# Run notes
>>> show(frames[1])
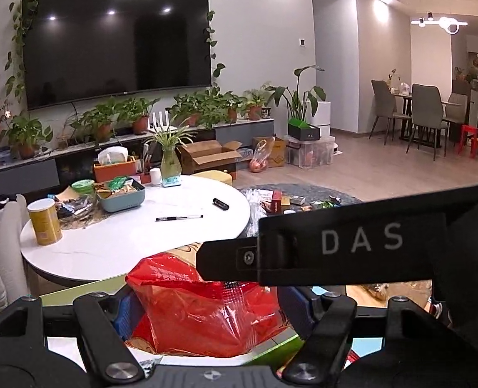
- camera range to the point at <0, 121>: 1.69 m
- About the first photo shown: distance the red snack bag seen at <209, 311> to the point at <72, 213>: 0.92 m
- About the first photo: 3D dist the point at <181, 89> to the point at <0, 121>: 1.51 m
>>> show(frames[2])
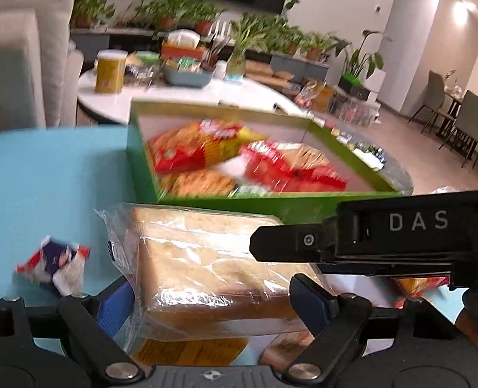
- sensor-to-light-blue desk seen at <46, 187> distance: 0.28 m
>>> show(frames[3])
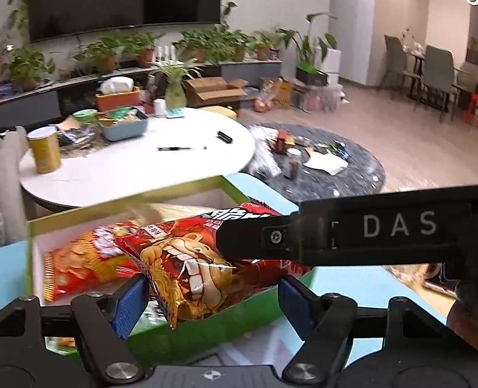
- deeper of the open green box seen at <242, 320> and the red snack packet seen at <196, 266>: the open green box
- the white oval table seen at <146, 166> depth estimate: 0.79 m
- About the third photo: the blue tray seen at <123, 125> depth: 0.92 m
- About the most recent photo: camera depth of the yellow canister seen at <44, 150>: 0.72 m
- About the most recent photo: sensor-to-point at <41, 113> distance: 1.81 m
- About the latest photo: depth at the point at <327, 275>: 0.37 m
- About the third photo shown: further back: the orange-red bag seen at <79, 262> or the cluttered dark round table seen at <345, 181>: the cluttered dark round table
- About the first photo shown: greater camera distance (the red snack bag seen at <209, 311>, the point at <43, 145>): the point at <43, 145>
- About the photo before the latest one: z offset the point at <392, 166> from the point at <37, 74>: 0.80 m
